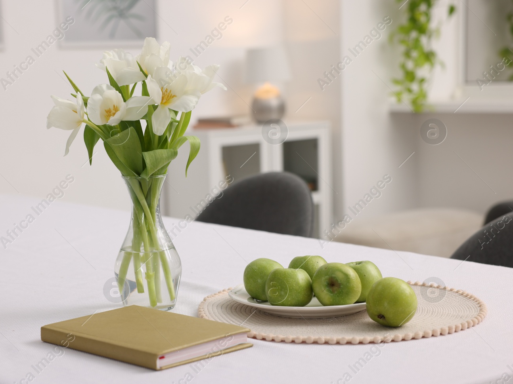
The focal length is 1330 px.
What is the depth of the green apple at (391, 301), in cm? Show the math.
Edges: (366, 301), (417, 301)
Real size ≈ 7.6 cm
Size in the image = 417 − 366 = 51 px
Distance = focal length × real size / size in the image = 1330 × 7.6 / 51 = 198.2 cm
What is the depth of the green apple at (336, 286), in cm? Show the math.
Edges: (312, 284), (361, 284)
Real size ≈ 7.4 cm
Size in the image = 361 − 312 = 49 px
Distance = focal length × real size / size in the image = 1330 × 7.4 / 49 = 200.9 cm
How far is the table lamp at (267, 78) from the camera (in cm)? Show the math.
Edges: (266, 47), (271, 122)
Real size ≈ 35.4 cm
Size in the image = √((271 − 266)² + (122 − 47)²) = 75 px
Distance = focal length × real size / size in the image = 1330 × 35.4 / 75 = 627.8 cm
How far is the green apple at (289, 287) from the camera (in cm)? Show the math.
Edges: (265, 287), (312, 288)
Real size ≈ 7.1 cm
Size in the image = √((312 − 265)² + (288 − 287)²) = 47 px
Distance = focal length × real size / size in the image = 1330 × 7.1 / 47 = 200.9 cm
